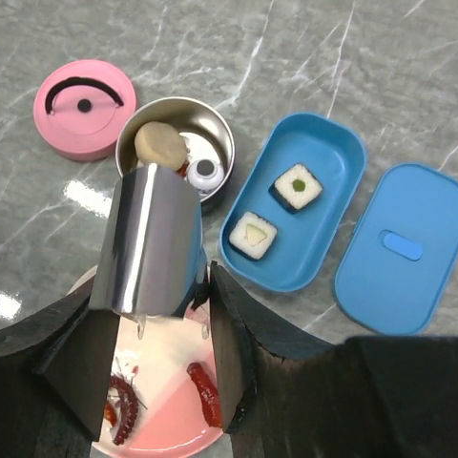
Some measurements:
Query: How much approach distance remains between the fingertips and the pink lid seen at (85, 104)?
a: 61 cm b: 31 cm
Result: b: 31 cm
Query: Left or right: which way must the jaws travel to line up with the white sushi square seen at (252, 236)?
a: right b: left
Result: a: right
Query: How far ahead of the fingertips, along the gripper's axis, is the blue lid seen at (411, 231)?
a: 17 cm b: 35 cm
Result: a: 17 cm
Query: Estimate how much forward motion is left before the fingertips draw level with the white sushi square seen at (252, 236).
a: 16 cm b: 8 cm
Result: a: 16 cm
